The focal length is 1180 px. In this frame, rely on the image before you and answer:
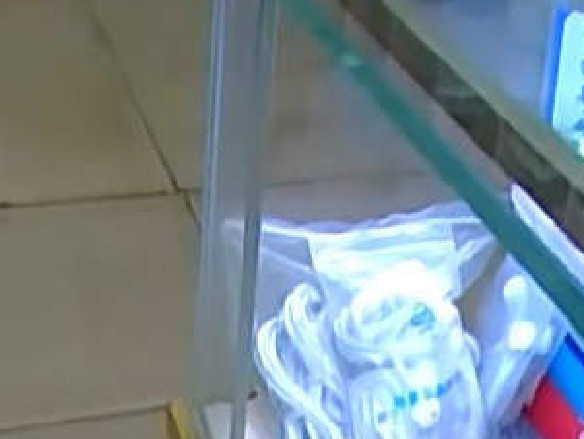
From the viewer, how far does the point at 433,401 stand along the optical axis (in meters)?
0.58

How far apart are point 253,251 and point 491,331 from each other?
13.8cm

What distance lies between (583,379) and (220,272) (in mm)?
194

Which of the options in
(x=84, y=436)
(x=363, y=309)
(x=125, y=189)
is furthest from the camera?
(x=125, y=189)

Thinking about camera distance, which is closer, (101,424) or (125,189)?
(101,424)

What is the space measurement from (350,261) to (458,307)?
0.07 m

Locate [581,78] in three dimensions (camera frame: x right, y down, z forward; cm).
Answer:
(15.2, -7.4, 61.3)

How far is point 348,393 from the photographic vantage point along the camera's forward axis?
0.60 meters

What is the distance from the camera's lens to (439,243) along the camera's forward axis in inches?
24.48

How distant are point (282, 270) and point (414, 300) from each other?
0.07 m

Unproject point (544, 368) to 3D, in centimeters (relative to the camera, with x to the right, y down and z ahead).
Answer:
(13.0, 7.7, 60.3)

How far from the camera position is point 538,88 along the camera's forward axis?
2.004 feet

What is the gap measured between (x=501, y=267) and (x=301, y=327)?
11.5 cm

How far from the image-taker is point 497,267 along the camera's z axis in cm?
62.9

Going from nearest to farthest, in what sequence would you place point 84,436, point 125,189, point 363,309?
point 363,309
point 84,436
point 125,189

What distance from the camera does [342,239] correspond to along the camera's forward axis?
0.60 m

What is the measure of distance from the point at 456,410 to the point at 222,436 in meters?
0.12

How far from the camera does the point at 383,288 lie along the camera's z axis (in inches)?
23.36

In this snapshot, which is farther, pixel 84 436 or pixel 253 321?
pixel 84 436

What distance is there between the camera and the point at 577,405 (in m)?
0.59

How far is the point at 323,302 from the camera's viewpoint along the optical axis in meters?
0.60

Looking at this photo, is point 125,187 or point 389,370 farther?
point 125,187

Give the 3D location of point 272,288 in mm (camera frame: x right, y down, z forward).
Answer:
(-10, 36, 614)
